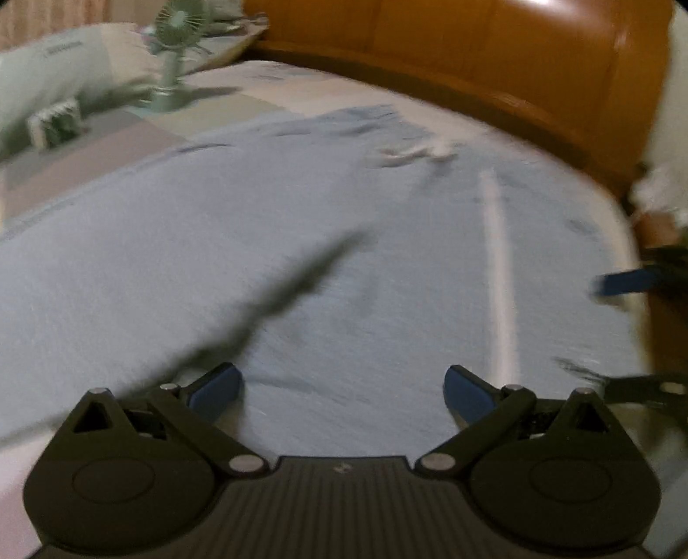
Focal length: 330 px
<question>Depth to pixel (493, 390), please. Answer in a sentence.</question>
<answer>Seen from the camera, pixel (493, 390) lies at a depth of 10.5 cm.</answer>
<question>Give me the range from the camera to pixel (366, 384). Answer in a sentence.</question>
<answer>Relative to the camera, pixel (366, 384) sits at a depth of 14.6 cm.</answer>
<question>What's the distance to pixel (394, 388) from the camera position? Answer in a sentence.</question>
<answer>The z-distance from the camera to pixel (394, 388) is 14.7 cm.</answer>
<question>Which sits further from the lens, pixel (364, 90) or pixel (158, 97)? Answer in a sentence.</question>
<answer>Looking at pixel (158, 97) and pixel (364, 90), the one further back is pixel (364, 90).</answer>
